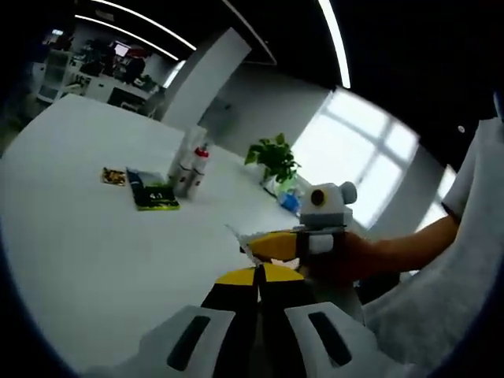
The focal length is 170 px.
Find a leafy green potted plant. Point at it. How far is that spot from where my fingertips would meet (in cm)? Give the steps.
Where the fingertips would meet: pixel (251, 253), depth ~ 12.4 cm
Leafy green potted plant: pixel (272, 153), depth ~ 111.6 cm
Ahead = object depth - fingertip depth = 111.6 - 12.4 = 99.2 cm
Right of the fingertips ~ 11.8 cm
Down from the fingertips ~ -29.5 cm
Straight-line distance = sqrt(ahead**2 + right**2 + down**2) = sqrt(99.2**2 + 11.8**2 + (-29.5)**2) = 104.2 cm
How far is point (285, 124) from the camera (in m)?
2.696
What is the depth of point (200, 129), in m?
0.390
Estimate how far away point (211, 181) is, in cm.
65.6
